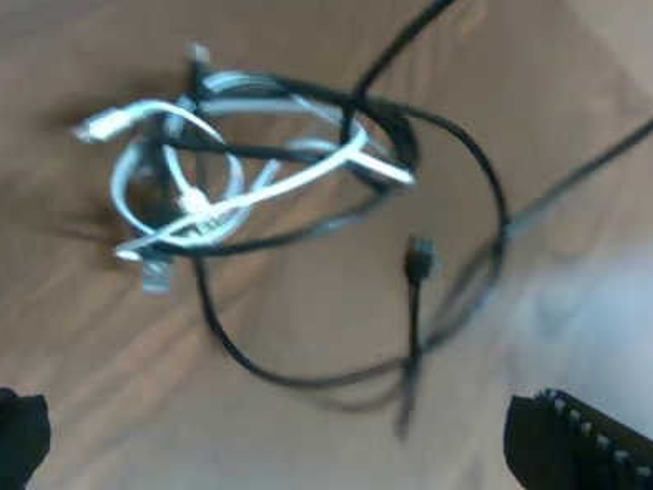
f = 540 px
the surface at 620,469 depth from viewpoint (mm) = 80
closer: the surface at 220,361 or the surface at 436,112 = surface at 220,361
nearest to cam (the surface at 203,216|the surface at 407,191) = surface at 203,216
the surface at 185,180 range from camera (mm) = 313
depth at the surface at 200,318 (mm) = 289
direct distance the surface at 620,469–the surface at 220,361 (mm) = 232
